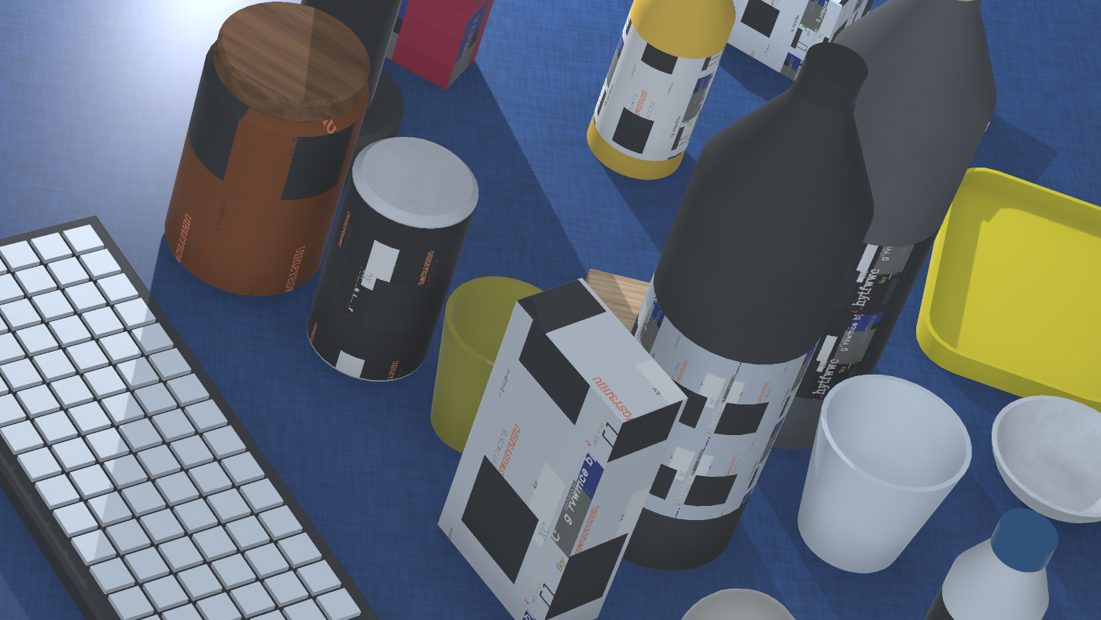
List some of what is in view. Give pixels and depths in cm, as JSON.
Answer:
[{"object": "bowl", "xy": [1051, 456], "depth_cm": 188.4}, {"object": "cup", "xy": [888, 450], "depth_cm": 180.5}]

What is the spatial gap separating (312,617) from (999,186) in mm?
590

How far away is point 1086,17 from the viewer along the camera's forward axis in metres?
2.19

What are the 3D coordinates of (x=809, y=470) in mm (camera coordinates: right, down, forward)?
(135, 83, 1774)

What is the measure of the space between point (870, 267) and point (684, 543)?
170mm

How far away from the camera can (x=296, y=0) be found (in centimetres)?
200.1

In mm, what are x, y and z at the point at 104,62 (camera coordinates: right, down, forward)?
(-251, -139, 1919)

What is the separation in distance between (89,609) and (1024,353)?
595mm

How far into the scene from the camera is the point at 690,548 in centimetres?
174.5

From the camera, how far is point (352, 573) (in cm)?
169.7

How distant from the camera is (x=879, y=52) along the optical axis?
5.518ft

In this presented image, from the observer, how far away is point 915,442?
5.892ft

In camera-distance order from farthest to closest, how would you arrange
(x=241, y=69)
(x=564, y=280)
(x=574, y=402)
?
(x=564, y=280) → (x=241, y=69) → (x=574, y=402)

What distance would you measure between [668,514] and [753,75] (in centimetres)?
42.3

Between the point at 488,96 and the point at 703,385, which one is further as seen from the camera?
the point at 488,96

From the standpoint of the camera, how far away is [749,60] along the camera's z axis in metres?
2.07

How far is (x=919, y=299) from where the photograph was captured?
1955 mm

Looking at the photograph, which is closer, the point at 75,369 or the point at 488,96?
the point at 75,369
